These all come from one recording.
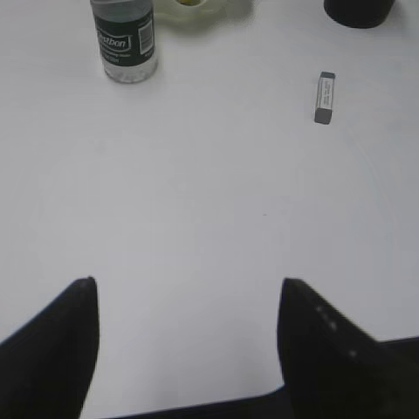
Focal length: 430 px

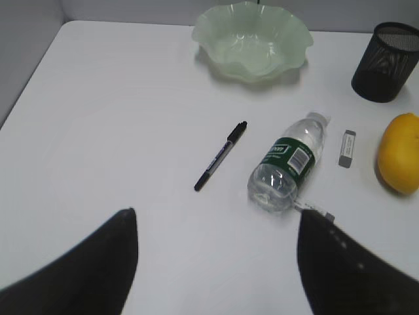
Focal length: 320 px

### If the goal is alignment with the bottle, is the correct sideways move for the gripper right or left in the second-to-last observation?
left

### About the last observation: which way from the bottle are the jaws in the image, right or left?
left

